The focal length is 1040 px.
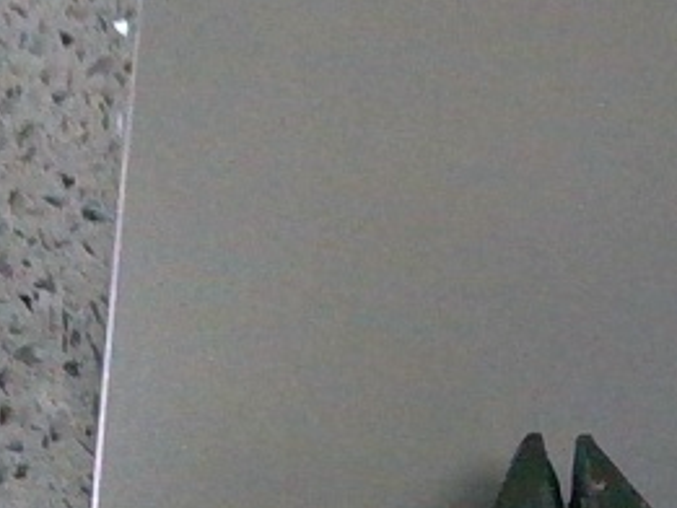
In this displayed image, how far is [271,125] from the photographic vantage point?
12.9 cm

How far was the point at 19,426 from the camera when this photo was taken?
134 mm

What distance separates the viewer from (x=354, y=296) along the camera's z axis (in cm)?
11.8

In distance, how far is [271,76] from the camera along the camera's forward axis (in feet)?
0.43

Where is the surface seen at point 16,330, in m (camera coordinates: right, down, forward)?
(-0.041, 0.010, 0.136)

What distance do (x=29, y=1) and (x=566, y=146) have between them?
0.08 m

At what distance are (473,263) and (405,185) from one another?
12 millimetres

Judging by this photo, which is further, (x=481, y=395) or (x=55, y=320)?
(x=55, y=320)

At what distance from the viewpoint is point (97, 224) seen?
0.454 feet

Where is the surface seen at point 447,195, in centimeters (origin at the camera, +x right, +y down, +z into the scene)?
(1.3, -0.7, 11.9)

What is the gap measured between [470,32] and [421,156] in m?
0.02

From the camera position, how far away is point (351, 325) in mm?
117

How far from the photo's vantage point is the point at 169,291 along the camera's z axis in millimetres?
127

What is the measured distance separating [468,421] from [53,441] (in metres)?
0.05

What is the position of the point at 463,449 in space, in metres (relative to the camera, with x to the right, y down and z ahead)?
(0.014, 0.021, 0.111)

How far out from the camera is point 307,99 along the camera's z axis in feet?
0.42

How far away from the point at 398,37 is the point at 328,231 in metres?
0.03

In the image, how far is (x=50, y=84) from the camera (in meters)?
0.14

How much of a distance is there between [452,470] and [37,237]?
6.4cm
